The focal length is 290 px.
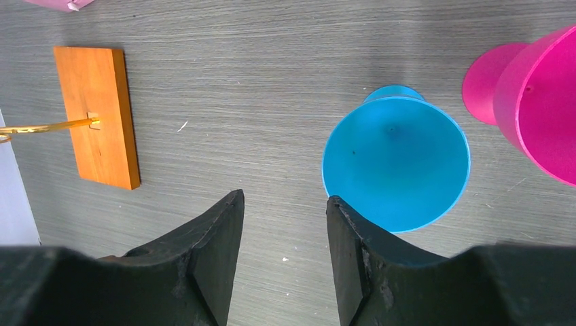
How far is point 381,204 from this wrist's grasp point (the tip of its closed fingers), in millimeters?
91

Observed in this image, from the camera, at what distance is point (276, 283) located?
445 mm

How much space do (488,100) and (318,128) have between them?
0.565 feet

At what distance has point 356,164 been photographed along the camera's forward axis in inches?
9.36

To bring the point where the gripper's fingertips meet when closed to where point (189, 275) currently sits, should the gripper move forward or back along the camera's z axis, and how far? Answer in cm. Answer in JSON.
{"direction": "back", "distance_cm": 8.3}

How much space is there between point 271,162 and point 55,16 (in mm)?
399

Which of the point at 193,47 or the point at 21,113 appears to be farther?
the point at 21,113

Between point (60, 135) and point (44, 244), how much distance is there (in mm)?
295

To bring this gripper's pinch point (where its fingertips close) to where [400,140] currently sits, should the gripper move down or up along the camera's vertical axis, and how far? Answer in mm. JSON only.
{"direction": "up", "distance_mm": 37}

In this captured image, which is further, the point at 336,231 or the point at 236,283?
the point at 236,283

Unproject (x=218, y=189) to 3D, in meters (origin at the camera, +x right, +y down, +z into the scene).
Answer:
(-0.104, 0.038, 0.429)

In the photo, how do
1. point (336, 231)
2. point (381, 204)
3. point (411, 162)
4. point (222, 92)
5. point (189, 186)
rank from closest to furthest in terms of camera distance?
1. point (336, 231)
2. point (381, 204)
3. point (411, 162)
4. point (222, 92)
5. point (189, 186)

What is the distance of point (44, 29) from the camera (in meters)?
0.453

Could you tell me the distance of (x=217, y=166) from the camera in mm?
417

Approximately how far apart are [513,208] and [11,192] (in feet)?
2.946

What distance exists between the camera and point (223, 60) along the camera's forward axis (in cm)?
36.5

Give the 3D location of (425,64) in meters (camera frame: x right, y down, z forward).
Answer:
(0.136, -0.100, 0.292)

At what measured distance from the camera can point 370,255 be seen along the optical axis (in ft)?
0.230

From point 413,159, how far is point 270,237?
9.88 inches

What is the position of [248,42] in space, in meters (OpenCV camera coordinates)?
(-0.049, -0.144, 0.348)

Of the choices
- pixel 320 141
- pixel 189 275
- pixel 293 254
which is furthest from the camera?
pixel 293 254

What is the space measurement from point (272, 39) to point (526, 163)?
0.296 meters

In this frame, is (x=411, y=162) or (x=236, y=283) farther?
(x=236, y=283)

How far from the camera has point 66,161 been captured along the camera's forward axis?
533 mm

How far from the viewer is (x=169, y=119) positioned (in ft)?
1.384

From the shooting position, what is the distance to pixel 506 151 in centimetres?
29.0

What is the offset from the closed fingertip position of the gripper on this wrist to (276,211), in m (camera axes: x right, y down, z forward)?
(-0.016, 0.049, 0.256)
